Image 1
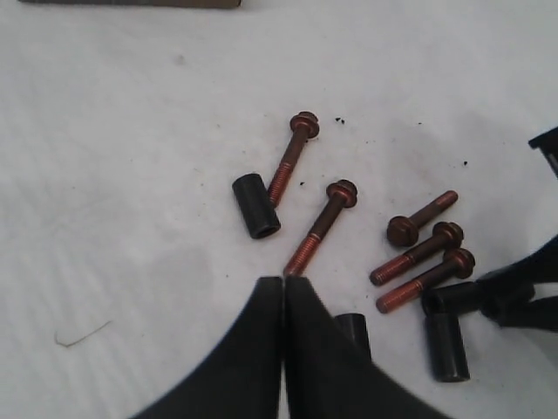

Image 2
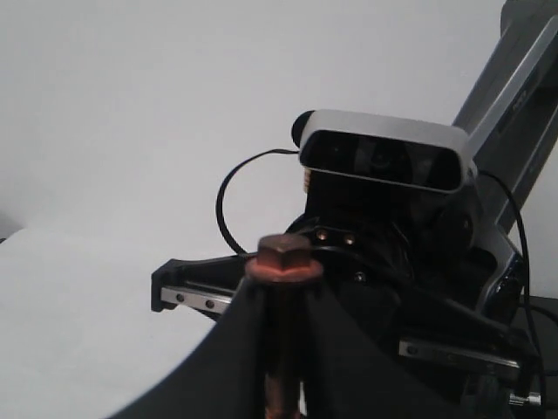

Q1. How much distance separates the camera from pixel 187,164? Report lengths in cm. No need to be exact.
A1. I'd estimate 74 centimetres.

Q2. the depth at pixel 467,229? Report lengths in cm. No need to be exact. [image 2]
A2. About 30 centimetres.

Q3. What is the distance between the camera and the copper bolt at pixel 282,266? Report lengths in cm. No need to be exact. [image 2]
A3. 10 centimetres, roughly.

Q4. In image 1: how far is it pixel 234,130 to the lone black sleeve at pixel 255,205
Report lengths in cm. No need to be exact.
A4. roughly 6 centimetres

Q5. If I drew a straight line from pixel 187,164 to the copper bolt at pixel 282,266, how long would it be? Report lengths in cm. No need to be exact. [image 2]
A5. About 66 centimetres.

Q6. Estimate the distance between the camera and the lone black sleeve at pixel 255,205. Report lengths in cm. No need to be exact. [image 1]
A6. Its depth is about 23 centimetres.

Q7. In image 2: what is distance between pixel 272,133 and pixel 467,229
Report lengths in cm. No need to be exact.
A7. 45 centimetres or so.

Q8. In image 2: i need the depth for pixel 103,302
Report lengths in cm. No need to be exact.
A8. Pixel 103,302 sits about 57 centimetres away.

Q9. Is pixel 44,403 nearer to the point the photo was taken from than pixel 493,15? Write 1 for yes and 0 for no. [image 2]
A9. 1

